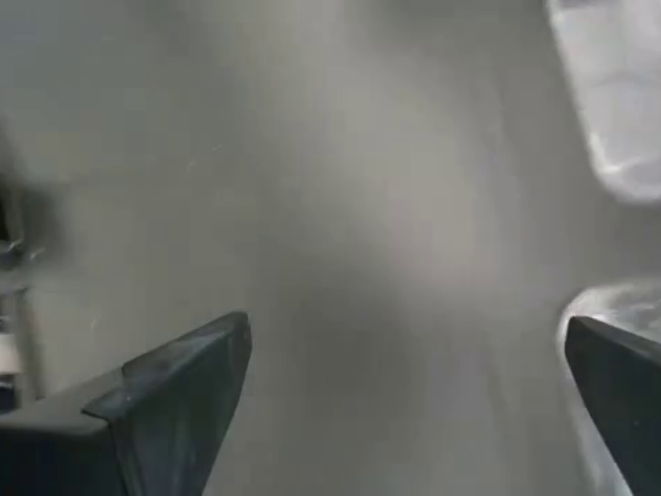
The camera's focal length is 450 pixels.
Pixel (x=473, y=459) vs pixel (x=627, y=420), which is nearer the lens? Reply in plain English.
Answer: Measured from the camera, the closer of pixel (x=473, y=459) and pixel (x=627, y=420) is pixel (x=627, y=420).
Estimate the distance from the camera to pixel (x=14, y=251). Measure in cm. Reply in plain English.
Answer: Pixel (x=14, y=251) has a depth from the camera of 24.8 centimetres.
Pixel (x=610, y=466) closer than 50 centimetres to the lens?
Answer: yep
